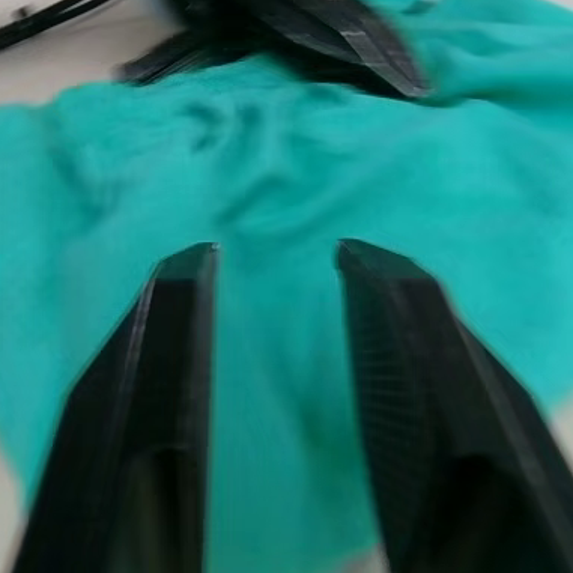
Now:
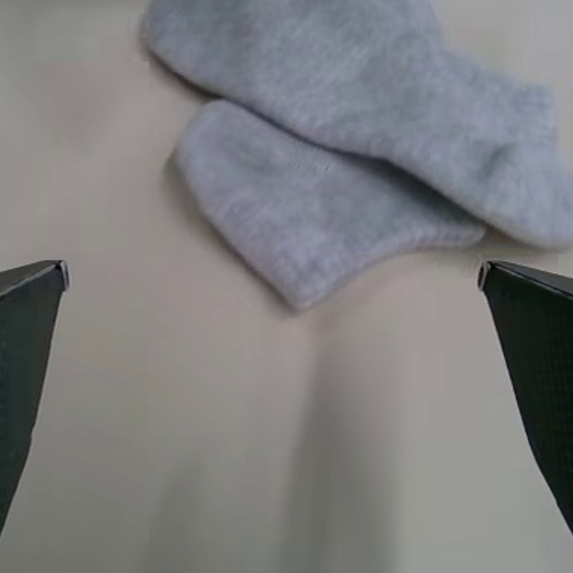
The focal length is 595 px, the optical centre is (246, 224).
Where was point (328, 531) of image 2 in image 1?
out of view
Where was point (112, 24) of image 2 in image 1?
hidden
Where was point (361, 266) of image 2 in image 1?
hidden
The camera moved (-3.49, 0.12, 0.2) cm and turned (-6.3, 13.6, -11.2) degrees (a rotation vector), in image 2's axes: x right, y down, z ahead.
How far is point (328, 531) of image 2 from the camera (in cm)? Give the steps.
Match in image 1: out of view, so can't triangulate
Depth ≈ 11.8 cm
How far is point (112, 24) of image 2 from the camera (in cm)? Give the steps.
Match in image 1: hidden, so can't triangulate
Depth ≈ 22.7 cm
